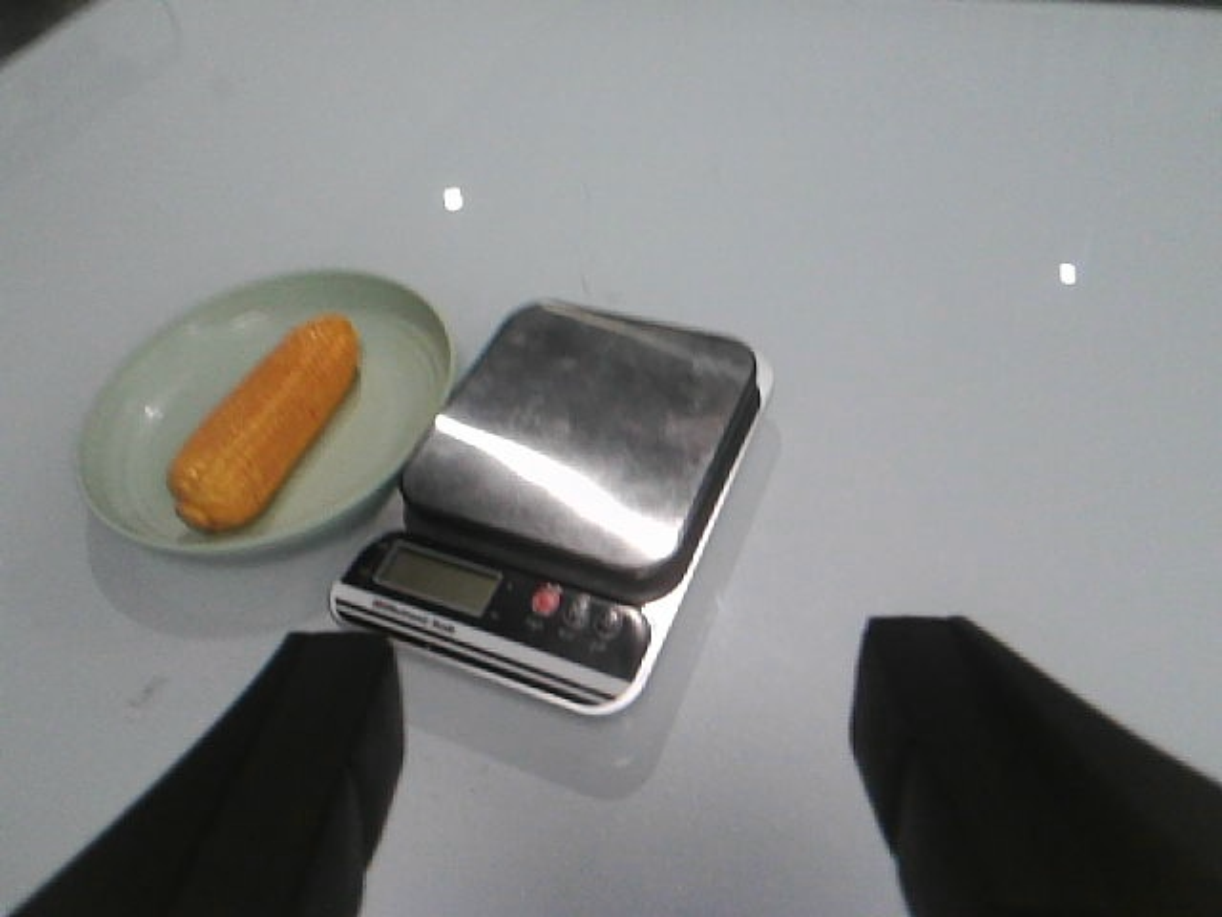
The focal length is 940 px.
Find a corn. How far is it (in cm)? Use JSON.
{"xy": [266, 421], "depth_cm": 45.8}
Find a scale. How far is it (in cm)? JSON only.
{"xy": [581, 436], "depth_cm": 42.7}
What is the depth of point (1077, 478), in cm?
42.5
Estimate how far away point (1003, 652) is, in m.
0.098
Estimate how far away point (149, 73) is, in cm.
84.7
